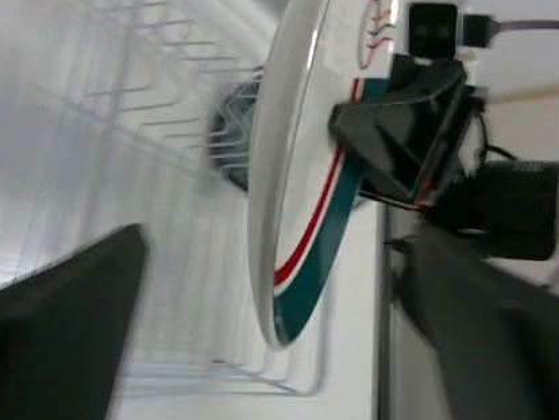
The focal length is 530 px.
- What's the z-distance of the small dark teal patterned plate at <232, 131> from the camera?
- The small dark teal patterned plate at <232, 131> sits about 60.7 centimeters away.
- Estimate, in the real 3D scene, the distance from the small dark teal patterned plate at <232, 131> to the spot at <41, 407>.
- Best guess: 52.9 centimeters.
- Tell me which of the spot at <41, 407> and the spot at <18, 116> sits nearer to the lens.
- The nearer one is the spot at <41, 407>.
